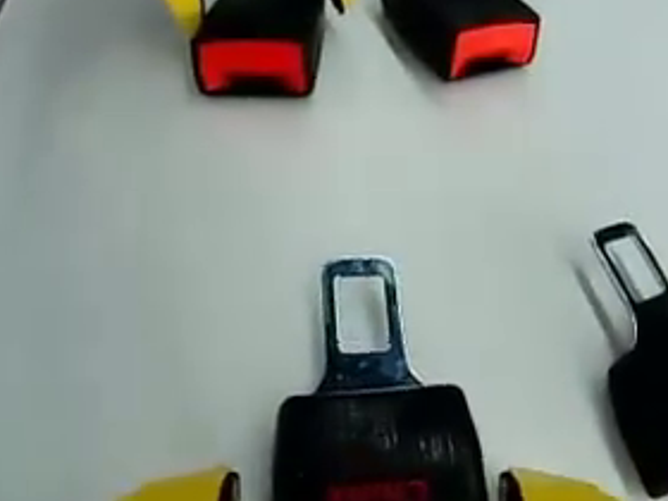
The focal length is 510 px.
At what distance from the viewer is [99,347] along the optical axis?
14.8cm

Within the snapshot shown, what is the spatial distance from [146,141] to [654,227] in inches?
8.34

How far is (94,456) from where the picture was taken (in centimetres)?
12.9

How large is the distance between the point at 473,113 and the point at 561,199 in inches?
2.16

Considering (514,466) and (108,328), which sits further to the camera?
(108,328)

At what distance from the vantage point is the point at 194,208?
17.8 cm

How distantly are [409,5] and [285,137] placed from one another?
0.087 meters

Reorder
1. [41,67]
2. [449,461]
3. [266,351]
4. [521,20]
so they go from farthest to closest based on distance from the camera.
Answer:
[41,67] → [521,20] → [266,351] → [449,461]

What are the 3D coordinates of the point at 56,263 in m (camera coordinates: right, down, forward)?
(-0.102, 0.004, 0.165)

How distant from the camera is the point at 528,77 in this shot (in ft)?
0.732

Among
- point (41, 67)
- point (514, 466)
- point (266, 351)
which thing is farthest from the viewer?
point (41, 67)

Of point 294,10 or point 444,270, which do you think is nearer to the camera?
point 444,270

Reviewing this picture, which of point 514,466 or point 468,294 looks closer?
point 514,466

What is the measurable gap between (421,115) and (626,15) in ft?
0.662

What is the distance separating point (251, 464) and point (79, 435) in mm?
54

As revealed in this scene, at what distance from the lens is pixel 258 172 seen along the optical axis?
0.187 meters

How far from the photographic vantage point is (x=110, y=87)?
0.220 m

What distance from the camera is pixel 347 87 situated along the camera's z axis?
0.705ft

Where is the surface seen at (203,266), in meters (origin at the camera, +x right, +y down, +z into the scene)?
(-0.043, 0.005, 0.165)

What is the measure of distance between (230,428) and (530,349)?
0.310 feet

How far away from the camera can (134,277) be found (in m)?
0.162

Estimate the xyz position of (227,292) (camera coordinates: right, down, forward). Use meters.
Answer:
(-0.034, 0.013, 0.159)

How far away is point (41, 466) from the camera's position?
125 millimetres
